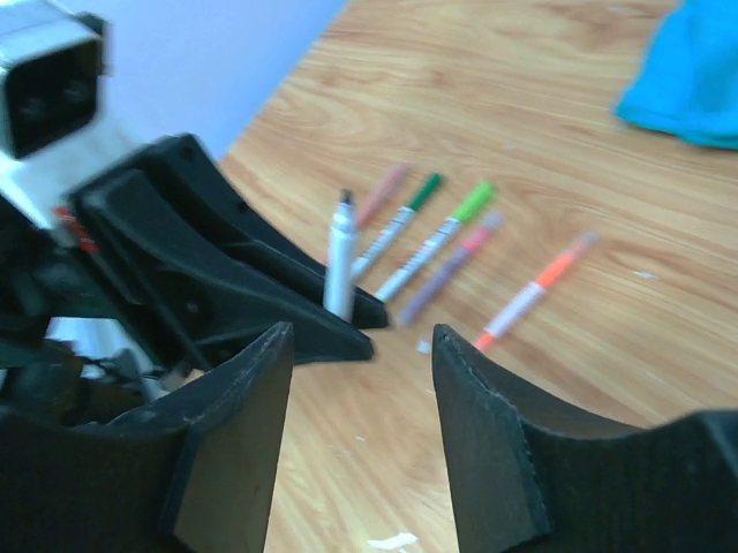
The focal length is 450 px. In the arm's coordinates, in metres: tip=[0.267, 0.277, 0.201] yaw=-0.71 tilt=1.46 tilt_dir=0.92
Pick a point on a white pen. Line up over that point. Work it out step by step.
White pen: at (339, 290)
Where the gripper would land: (504, 444)
Error right in the picture ≈ -0.012 m
Error up in the picture ≈ 0.026 m
Picture right, in the arm's axes = (cos(yaw), sin(yaw)) = (cos(-0.71), sin(-0.71)) = (0.758, -0.652)
Picture up, in the arm's axes = (-sin(yaw), cos(yaw)) = (0.652, 0.758)
Move = error right * picture right + error up * picture up = -0.012 * (0.758, -0.652) + 0.026 * (0.652, 0.758) = (0.008, 0.028) m
New position = tip + move = (0.267, 0.277) + (0.008, 0.028) = (0.275, 0.305) m
Distance to move = sqrt(0.008^2 + 0.028^2) = 0.029 m
Lined up to begin with (within 0.02 m)? 0.029 >= 0.02, so no
